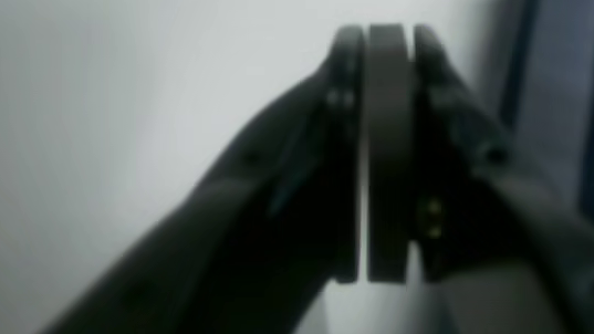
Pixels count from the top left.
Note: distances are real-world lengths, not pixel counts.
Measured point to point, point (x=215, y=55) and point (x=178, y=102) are 0.8 inches apart.
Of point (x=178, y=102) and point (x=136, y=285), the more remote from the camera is point (x=178, y=102).
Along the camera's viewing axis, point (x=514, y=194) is 2.9 inches out.
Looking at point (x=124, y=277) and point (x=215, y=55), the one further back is point (x=215, y=55).
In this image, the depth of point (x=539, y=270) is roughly 2.6 inches.
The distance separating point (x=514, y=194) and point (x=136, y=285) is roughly 1.8 inches.
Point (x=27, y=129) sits 8.1 inches from the camera.
